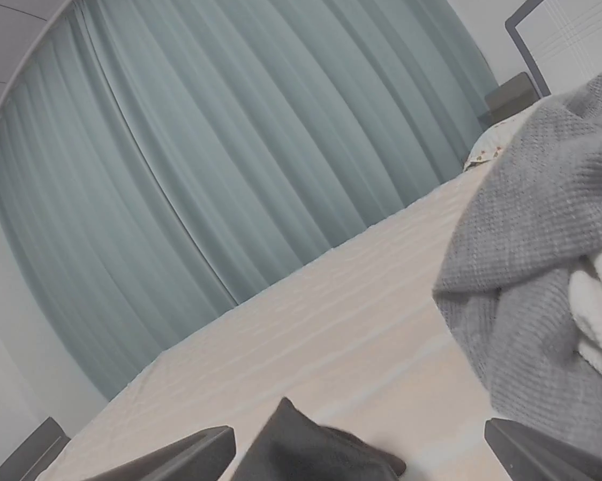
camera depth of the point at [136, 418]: 44 cm
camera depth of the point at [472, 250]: 12 cm
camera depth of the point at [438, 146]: 119 cm
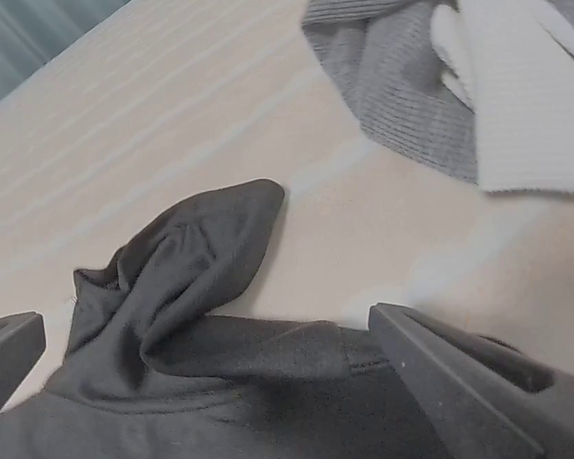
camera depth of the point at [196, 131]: 25 cm
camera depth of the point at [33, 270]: 24 cm
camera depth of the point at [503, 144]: 12 cm
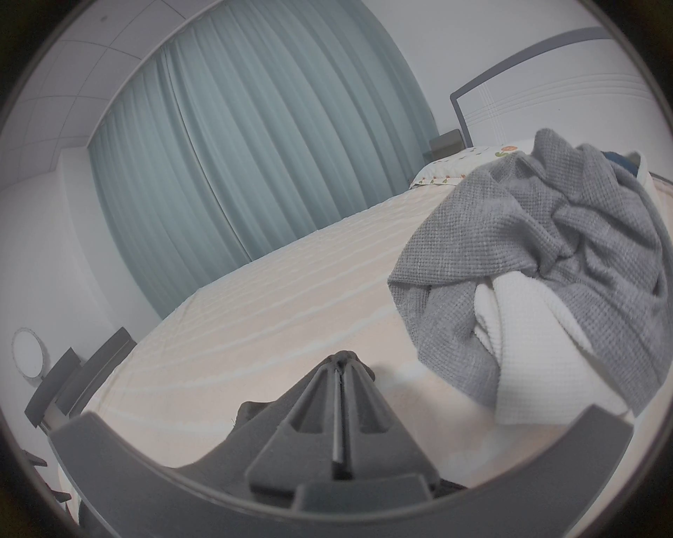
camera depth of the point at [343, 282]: 30 cm
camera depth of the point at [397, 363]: 13 cm
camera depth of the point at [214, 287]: 86 cm
